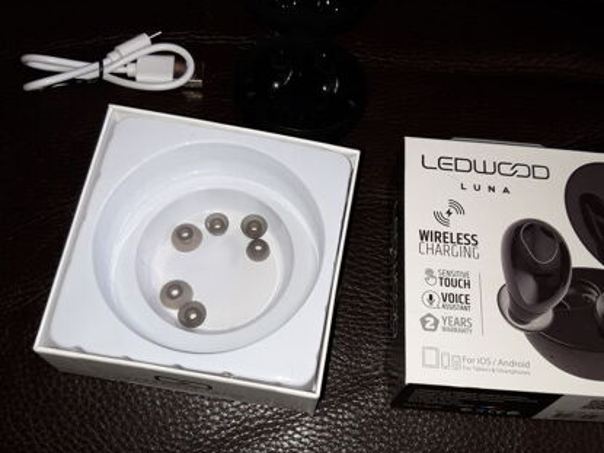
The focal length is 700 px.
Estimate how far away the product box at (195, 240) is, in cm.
30.3
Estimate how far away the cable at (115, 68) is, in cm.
35.0
